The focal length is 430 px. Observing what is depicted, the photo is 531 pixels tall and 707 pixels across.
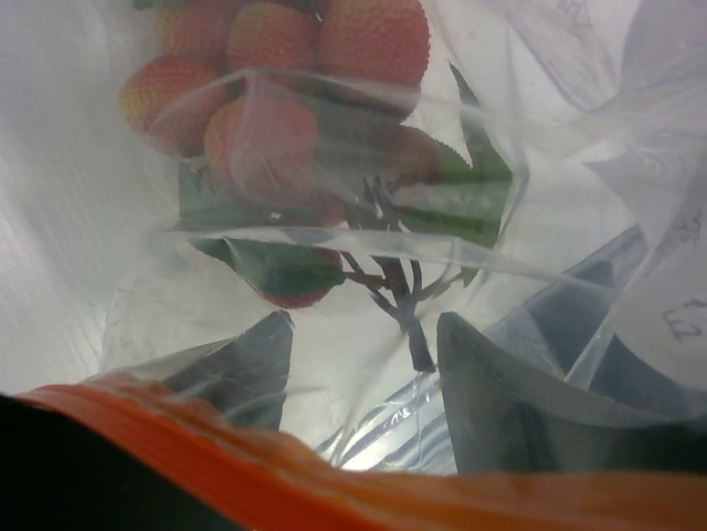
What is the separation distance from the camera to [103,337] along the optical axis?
19.1 centimetres

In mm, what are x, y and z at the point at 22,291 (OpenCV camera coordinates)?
(-135, 10, 171)

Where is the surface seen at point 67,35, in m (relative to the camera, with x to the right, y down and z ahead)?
(-0.111, -0.088, 0.162)

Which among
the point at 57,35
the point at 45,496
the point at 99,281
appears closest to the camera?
the point at 45,496

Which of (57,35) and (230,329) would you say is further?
(230,329)

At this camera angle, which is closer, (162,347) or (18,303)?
(18,303)

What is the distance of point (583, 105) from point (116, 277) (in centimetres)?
30.7

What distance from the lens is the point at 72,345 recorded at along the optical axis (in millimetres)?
185

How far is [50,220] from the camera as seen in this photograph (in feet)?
0.562

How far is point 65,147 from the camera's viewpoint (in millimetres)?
169

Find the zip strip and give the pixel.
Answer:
(330, 487)

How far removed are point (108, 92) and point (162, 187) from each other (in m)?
0.042

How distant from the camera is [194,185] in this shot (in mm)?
198

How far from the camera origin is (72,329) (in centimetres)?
18.4

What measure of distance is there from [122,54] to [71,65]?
1.9 cm

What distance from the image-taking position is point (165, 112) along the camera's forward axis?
18.2cm

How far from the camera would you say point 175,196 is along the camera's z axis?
0.197 m
